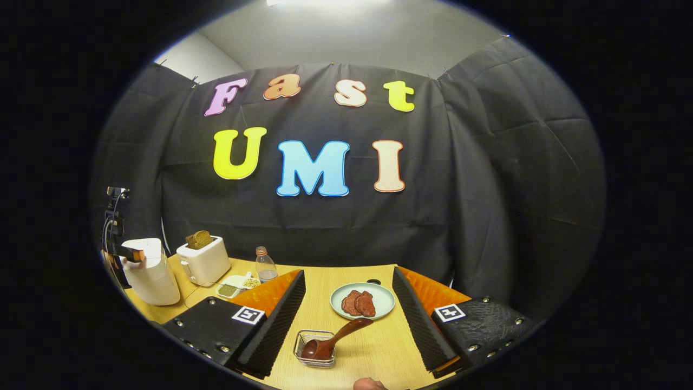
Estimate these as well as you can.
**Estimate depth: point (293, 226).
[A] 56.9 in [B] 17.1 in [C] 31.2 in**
C

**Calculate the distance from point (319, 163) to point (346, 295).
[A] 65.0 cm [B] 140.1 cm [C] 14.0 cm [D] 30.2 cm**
A

